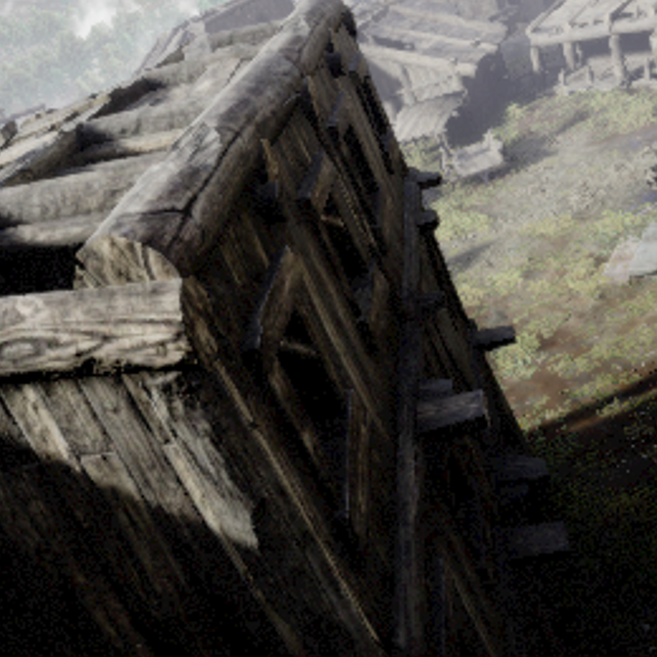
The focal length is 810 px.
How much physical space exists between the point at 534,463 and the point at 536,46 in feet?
104

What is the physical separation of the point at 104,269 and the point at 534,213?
2510 cm

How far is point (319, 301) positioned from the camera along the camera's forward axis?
5892 mm

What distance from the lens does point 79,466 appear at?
12.9 feet

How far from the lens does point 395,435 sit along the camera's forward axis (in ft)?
21.6

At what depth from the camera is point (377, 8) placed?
146 feet

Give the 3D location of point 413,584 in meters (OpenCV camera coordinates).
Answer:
(0.48, 1.61, 5.25)

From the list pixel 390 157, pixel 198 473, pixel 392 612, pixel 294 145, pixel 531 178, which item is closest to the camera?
pixel 198 473

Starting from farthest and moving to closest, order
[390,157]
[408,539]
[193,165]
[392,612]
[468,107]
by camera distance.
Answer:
[468,107] > [390,157] > [408,539] > [392,612] > [193,165]

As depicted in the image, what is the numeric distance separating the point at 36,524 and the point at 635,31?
113ft

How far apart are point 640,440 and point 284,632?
1348 centimetres

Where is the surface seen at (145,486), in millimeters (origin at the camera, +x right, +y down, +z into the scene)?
(-922, 786, 3913)

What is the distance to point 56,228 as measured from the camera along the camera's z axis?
545 cm

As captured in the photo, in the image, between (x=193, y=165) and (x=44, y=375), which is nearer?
(x=44, y=375)

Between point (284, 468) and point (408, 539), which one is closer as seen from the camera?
point (284, 468)

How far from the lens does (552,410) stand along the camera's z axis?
59.9 ft

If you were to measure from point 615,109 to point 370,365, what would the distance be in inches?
1174

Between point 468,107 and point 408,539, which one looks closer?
point 408,539

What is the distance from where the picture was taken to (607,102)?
33.9 metres

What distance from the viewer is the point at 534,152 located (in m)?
32.4

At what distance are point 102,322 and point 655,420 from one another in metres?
15.1

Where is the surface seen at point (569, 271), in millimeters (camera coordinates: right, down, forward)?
(6252, -1526, 23298)

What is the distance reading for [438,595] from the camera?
19.8ft
